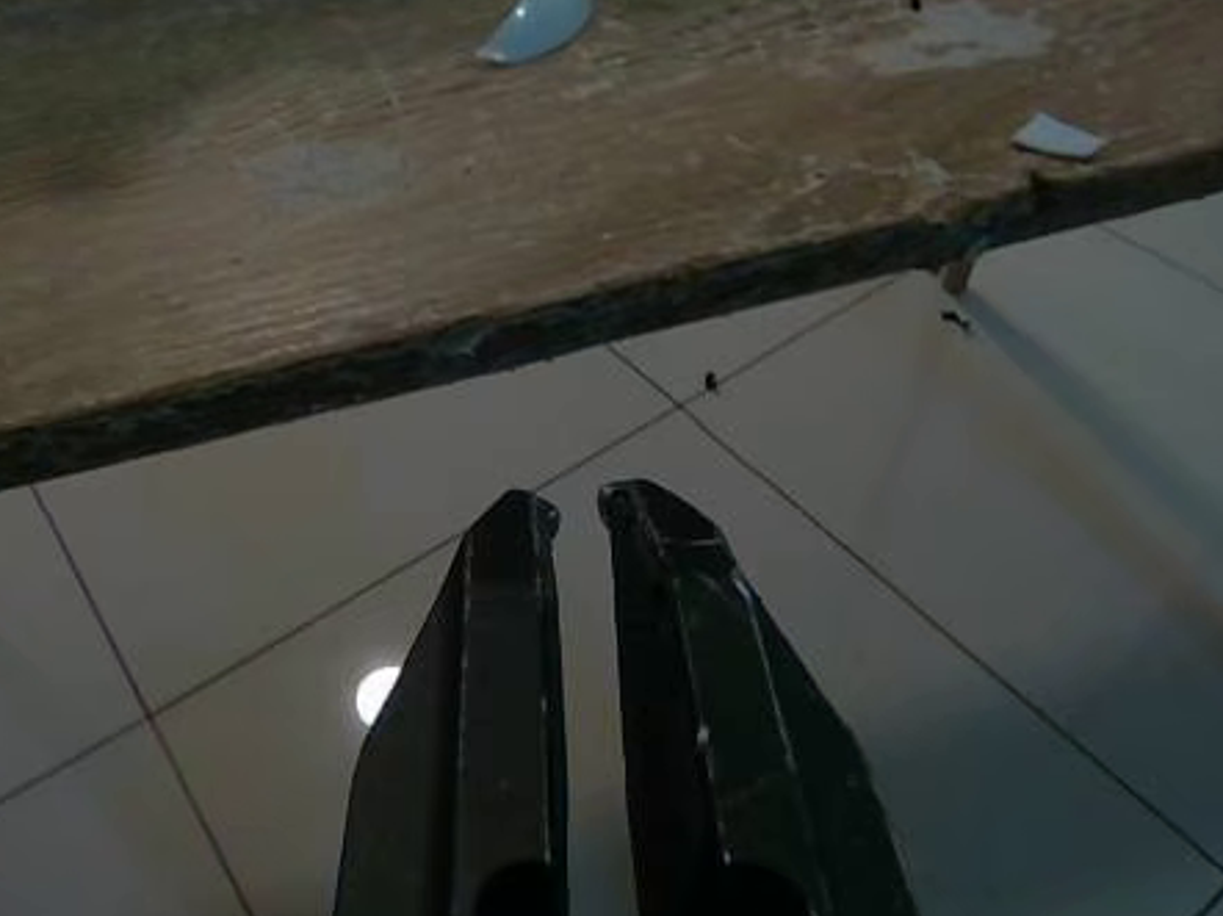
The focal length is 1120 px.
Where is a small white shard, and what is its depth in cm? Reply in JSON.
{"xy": [1050, 136], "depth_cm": 16.0}
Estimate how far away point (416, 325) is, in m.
0.14
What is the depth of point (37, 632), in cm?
93.8
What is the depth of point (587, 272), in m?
0.14
